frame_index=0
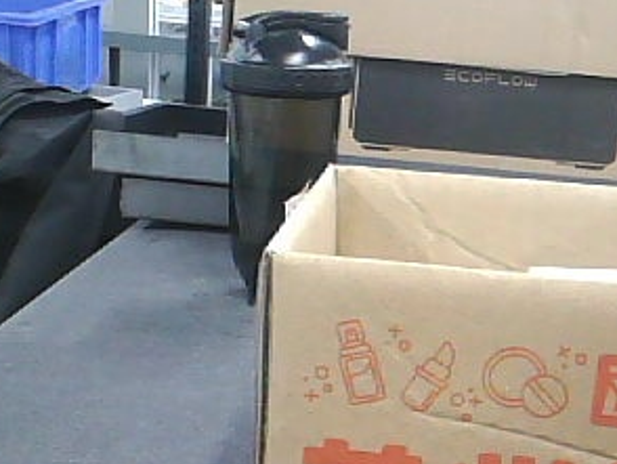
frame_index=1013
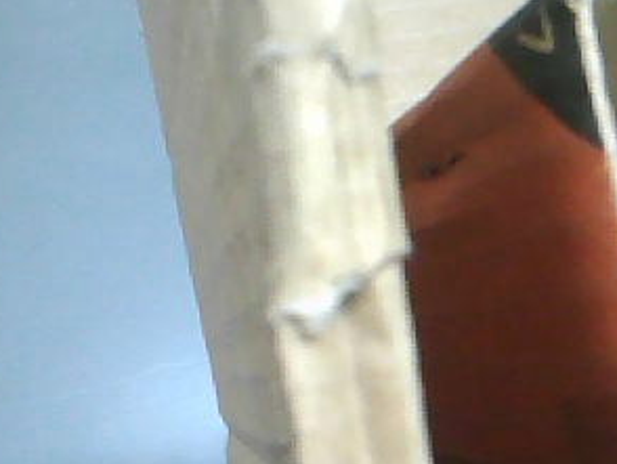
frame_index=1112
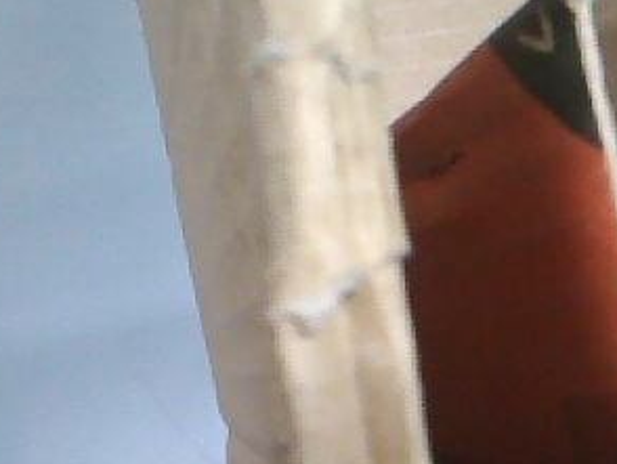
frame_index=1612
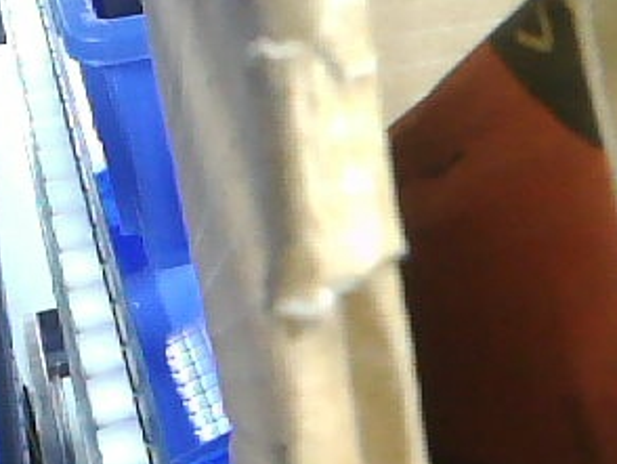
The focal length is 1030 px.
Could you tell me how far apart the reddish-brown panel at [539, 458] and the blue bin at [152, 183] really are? 442 mm
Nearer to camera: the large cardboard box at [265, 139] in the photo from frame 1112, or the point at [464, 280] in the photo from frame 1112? the large cardboard box at [265, 139] in the photo from frame 1112
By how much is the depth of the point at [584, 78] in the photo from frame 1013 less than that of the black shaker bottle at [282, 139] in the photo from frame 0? 551 mm
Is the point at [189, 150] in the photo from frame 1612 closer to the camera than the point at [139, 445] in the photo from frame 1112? yes
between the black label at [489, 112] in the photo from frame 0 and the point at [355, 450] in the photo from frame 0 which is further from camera the black label at [489, 112] in the photo from frame 0
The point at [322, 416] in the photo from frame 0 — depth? 326 mm
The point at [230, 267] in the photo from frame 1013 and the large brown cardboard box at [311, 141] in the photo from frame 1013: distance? 55 mm
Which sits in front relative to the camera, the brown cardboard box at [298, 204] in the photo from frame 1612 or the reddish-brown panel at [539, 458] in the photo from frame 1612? the brown cardboard box
